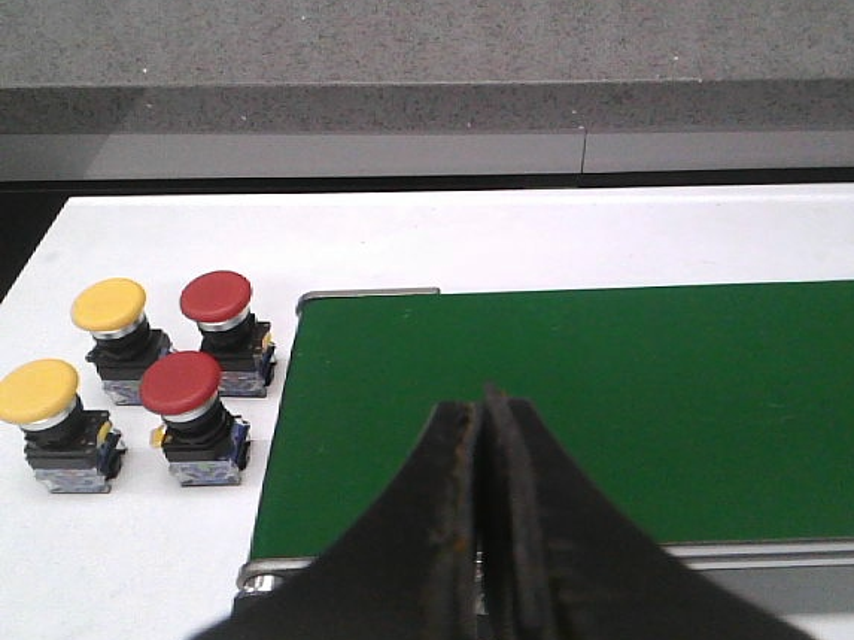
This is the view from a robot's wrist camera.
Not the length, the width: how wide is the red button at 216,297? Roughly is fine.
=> 0.04 m
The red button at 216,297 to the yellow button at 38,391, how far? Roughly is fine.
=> 0.09 m
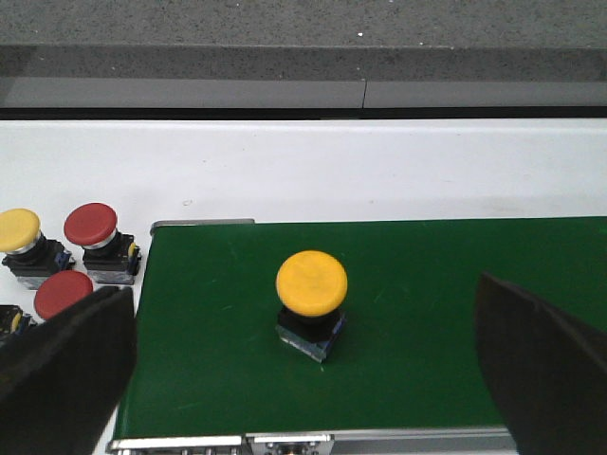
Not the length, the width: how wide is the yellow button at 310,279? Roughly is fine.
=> 0.04 m
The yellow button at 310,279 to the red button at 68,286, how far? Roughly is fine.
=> 0.17 m
